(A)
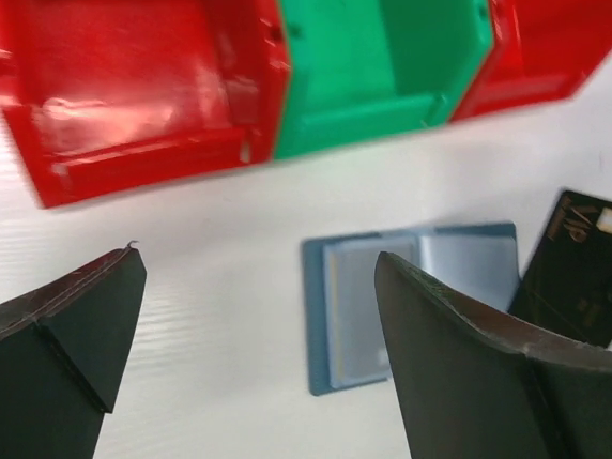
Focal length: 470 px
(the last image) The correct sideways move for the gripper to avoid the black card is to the left.
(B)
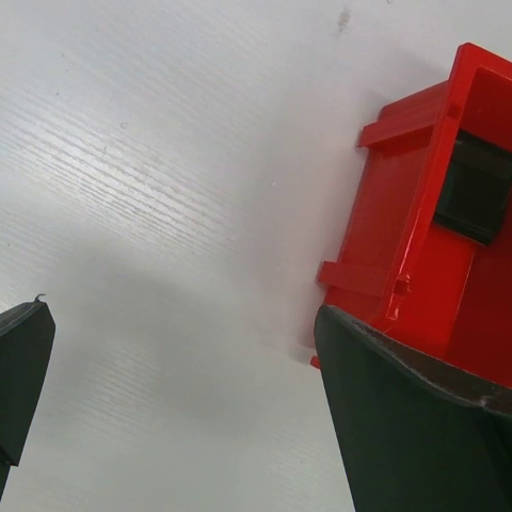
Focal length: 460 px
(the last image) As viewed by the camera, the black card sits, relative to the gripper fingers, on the right.
